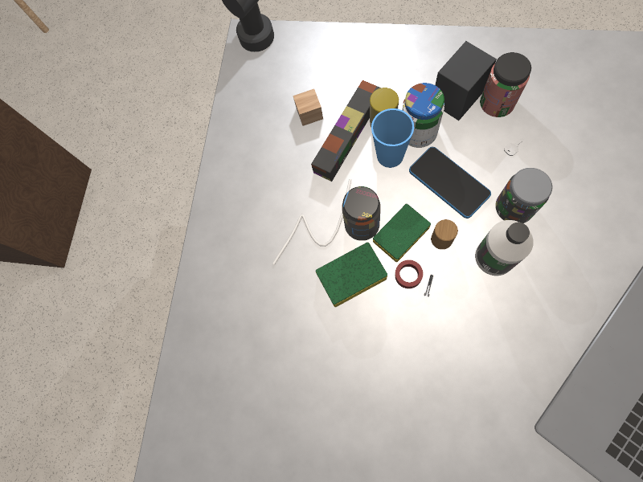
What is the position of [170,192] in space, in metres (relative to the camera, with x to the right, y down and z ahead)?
(-0.561, -0.181, 1.789)

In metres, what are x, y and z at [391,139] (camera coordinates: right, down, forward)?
(0.132, -0.190, 0.899)

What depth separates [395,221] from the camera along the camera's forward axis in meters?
0.848

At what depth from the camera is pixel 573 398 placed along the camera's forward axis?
29.47 inches

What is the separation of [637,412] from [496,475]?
23.6cm

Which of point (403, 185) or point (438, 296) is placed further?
point (403, 185)

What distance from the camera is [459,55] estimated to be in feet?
2.779

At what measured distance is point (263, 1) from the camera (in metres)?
2.004

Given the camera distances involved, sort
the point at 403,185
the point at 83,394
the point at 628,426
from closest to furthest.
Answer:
the point at 628,426
the point at 403,185
the point at 83,394

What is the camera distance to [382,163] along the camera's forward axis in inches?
35.20

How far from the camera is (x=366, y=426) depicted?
0.777m

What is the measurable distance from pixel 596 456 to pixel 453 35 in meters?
0.796

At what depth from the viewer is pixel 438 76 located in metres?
0.851

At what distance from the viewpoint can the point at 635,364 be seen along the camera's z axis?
754 mm

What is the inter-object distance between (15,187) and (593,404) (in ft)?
5.253

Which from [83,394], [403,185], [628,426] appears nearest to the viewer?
[628,426]

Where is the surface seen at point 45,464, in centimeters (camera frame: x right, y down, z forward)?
(-89.0, 72.1, 154.9)

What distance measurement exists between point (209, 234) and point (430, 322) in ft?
1.416

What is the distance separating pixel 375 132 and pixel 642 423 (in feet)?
2.040

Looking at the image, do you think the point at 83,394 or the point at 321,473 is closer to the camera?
the point at 321,473

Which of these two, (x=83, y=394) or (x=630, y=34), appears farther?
(x=83, y=394)

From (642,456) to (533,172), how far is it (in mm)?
456

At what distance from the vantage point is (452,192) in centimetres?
87.0
